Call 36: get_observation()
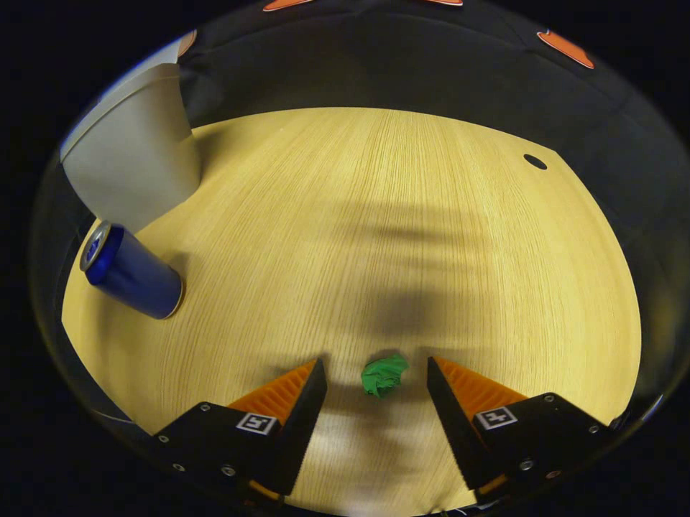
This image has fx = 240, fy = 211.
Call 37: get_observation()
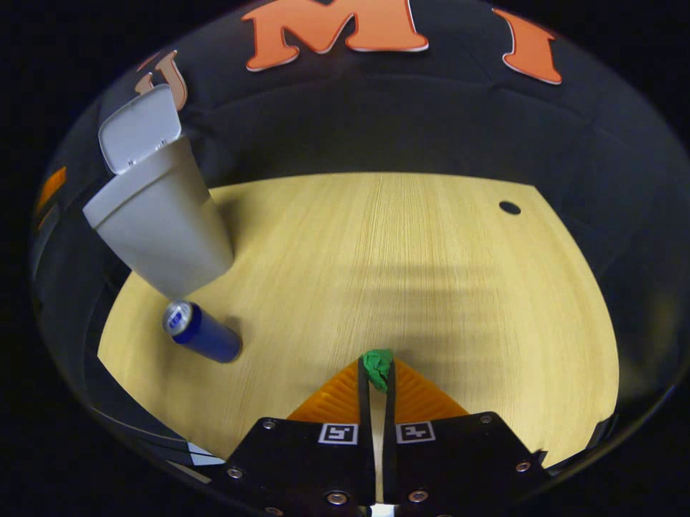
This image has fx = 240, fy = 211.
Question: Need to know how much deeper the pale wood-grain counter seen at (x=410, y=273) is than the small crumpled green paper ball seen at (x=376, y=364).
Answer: 13.9 cm.

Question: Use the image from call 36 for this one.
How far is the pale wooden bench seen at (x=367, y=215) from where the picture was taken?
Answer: 25.6 cm.

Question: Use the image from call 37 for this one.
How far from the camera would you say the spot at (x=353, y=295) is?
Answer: 25.9 cm.

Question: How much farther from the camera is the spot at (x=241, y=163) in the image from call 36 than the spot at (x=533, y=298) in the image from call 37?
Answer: 13.1 cm.

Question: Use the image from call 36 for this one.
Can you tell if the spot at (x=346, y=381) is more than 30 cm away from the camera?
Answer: No.

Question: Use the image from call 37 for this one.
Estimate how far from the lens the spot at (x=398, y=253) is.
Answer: 28.9 cm.

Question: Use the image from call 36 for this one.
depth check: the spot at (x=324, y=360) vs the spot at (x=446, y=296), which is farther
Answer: The spot at (x=446, y=296).

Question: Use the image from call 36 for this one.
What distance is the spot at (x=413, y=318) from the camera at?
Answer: 18.3 cm.

